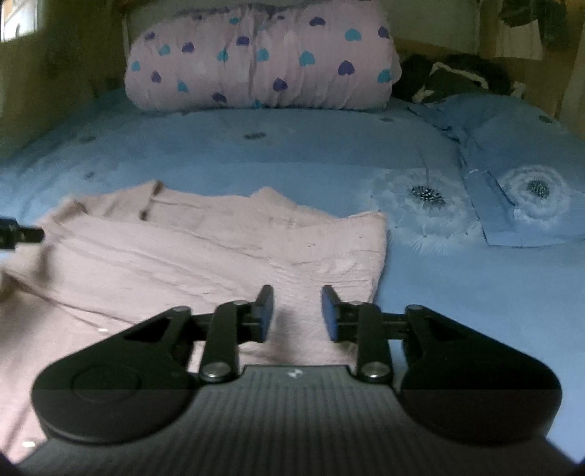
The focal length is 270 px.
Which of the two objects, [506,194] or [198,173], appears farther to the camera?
[198,173]

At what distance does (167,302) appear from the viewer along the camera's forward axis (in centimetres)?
19.1

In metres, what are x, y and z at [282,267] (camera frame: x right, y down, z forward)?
(-0.012, 0.033, 0.224)

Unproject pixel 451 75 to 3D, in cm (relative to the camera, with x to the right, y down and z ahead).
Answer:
(57.9, -56.8, 78.2)

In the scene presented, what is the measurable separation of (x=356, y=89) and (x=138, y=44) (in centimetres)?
73.2

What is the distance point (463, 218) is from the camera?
28.4 cm

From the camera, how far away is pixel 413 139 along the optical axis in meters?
0.525

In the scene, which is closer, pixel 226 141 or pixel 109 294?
pixel 109 294

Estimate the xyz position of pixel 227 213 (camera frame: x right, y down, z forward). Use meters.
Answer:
(-0.076, -0.015, 0.292)

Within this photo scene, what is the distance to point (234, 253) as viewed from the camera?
237mm

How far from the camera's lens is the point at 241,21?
62.5 centimetres

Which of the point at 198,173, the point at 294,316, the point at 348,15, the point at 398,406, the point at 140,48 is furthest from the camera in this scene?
the point at 140,48

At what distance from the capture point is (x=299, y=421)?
0.041 meters

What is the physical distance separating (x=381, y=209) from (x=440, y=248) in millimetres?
84

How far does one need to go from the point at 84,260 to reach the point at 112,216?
0.091 meters

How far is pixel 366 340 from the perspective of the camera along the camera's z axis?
7.1 centimetres

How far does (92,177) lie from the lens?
416 mm

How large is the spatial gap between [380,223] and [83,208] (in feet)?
1.291

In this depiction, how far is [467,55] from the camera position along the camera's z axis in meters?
0.801

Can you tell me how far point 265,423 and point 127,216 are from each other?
33.0 cm

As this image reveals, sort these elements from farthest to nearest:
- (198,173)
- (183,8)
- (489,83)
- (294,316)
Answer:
(183,8) → (489,83) → (198,173) → (294,316)

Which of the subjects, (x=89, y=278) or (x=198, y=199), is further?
(x=198, y=199)

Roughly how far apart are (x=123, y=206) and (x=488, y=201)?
1.612 feet
